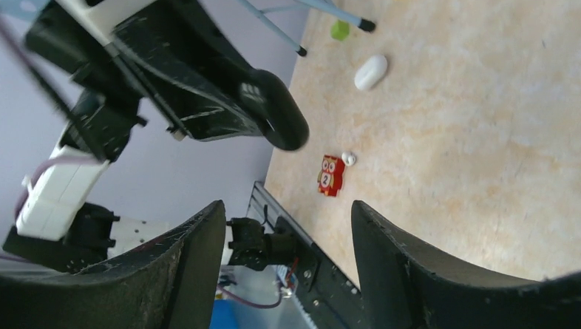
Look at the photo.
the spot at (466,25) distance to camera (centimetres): 38.2
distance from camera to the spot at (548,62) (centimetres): 29.6
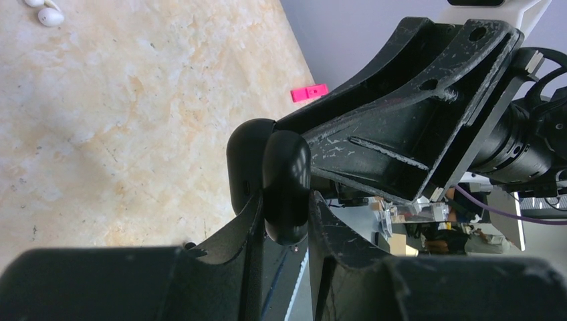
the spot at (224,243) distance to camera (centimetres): 8.2
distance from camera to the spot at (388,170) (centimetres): 17.0
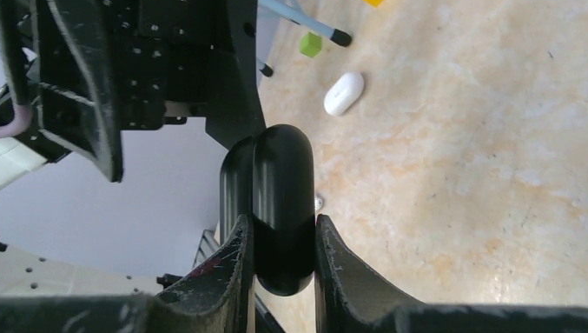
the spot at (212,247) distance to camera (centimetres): 79.0
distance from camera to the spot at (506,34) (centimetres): 31.7
